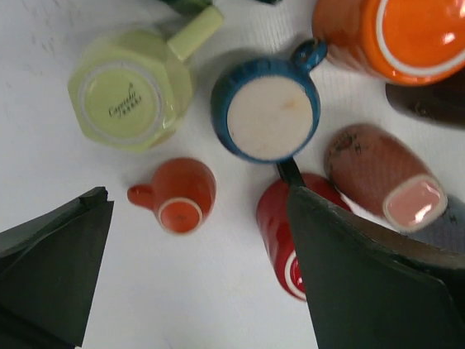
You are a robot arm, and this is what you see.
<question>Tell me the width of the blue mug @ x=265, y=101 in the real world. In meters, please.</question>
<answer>0.078 m</answer>
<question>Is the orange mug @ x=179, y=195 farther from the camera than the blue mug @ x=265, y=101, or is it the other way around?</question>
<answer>the orange mug</answer>
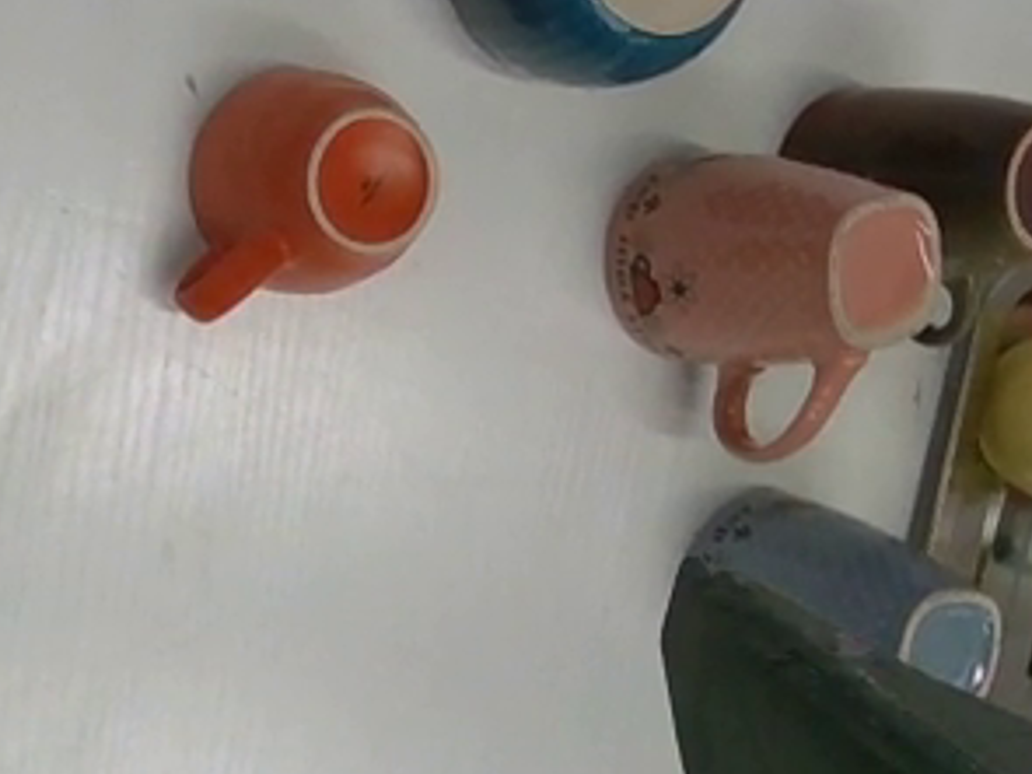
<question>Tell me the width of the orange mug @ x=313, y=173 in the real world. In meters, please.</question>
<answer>0.068 m</answer>
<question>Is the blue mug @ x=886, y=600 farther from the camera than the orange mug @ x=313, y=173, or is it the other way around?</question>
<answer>the blue mug</answer>
